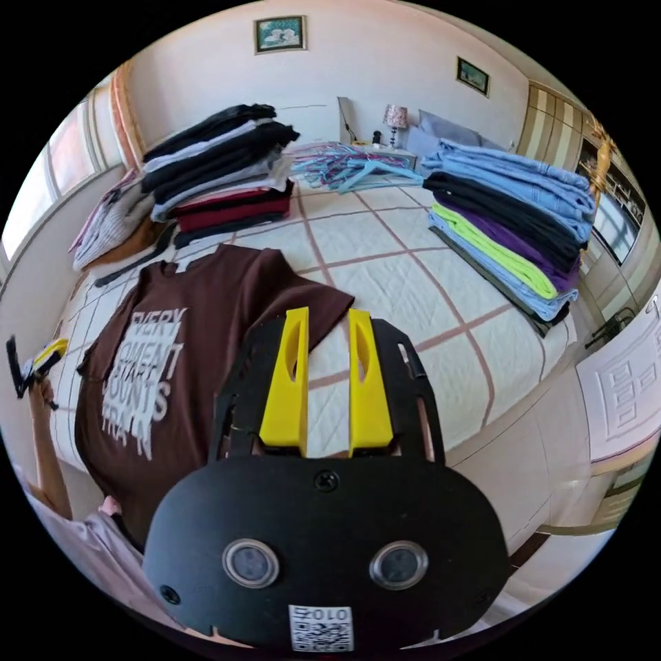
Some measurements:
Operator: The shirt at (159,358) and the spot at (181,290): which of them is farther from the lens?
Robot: The spot at (181,290) is further away.
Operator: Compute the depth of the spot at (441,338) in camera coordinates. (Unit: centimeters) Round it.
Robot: 26 cm from the camera.
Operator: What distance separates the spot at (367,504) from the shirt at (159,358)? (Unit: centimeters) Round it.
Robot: That's roughly 35 cm.
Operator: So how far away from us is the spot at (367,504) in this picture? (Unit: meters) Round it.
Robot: 0.04 m, roughly.
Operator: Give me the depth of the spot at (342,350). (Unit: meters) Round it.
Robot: I'd estimate 0.25 m.
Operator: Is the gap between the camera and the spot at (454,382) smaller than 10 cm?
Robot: nope
